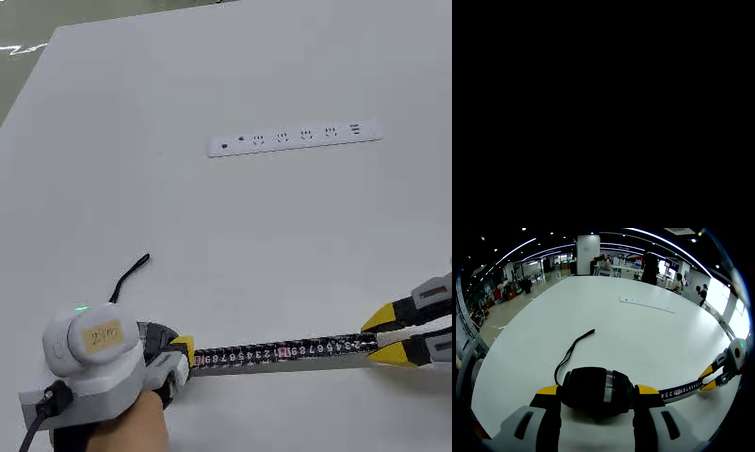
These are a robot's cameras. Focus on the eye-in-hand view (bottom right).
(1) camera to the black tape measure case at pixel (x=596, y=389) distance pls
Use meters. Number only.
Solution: 0.077
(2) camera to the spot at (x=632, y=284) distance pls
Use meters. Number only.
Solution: 0.654
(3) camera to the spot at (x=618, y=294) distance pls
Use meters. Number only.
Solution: 0.444
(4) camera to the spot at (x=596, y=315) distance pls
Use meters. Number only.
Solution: 0.295
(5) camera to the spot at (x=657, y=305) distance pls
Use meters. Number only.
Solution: 0.407
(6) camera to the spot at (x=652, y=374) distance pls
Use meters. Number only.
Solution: 0.172
